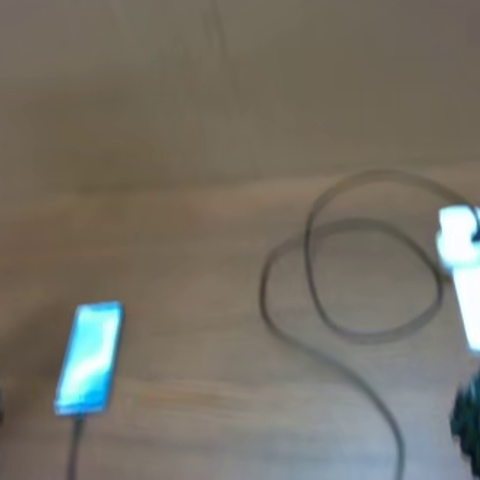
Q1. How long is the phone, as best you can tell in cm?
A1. 16.6

